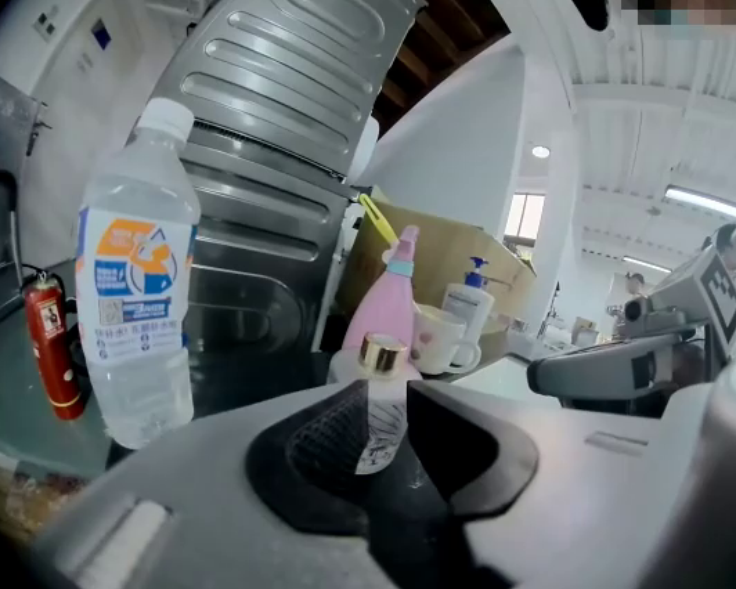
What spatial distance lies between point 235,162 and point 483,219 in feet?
3.566

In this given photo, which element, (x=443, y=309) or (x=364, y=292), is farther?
(x=364, y=292)

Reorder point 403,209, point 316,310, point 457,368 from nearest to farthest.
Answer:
point 457,368 < point 316,310 < point 403,209

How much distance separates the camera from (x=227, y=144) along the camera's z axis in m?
0.315

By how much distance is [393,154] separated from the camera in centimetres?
159.4

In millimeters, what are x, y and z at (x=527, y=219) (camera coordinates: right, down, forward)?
(4100, -1931, 4259)

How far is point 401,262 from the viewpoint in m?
0.232

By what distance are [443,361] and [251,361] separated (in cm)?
25.5

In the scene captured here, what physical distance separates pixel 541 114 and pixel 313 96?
212.5 centimetres

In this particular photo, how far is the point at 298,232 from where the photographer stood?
0.459 m

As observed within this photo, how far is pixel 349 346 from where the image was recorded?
234 millimetres

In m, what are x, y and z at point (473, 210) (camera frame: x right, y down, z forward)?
(0.580, -0.463, 1.007)

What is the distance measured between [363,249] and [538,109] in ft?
6.794

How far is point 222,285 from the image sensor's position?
40.0 cm

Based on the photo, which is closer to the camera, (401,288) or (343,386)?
(343,386)

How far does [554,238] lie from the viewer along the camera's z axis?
1.244 metres

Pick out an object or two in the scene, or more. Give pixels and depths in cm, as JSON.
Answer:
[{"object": "small bottle", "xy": [382, 358], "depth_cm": 12.9}]

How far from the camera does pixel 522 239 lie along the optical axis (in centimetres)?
438.5
